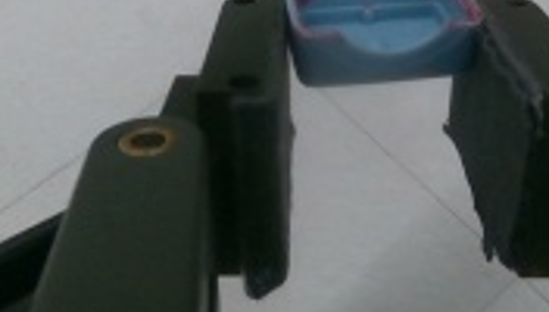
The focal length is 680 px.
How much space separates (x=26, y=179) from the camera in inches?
6.84

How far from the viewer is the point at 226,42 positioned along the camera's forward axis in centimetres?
9.0

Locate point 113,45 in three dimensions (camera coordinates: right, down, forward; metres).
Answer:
(-0.044, -0.031, 0.190)

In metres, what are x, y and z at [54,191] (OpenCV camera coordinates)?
(-0.053, 0.008, 0.170)

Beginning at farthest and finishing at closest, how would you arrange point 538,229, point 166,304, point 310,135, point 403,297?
point 310,135 > point 403,297 > point 538,229 > point 166,304

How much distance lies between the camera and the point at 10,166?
0.176m

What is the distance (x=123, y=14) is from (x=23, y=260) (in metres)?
0.132

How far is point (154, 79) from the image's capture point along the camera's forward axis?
0.597 ft

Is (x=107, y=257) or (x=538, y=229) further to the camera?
(x=538, y=229)

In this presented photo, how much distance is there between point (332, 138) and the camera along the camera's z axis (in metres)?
0.163

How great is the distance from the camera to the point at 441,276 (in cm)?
14.2

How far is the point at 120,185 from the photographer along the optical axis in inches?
2.77

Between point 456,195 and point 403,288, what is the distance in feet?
0.080

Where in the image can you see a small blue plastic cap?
[382,26]

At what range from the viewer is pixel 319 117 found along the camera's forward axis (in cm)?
16.7

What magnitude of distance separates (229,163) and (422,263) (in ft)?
0.250

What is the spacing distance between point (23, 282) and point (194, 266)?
0.025m
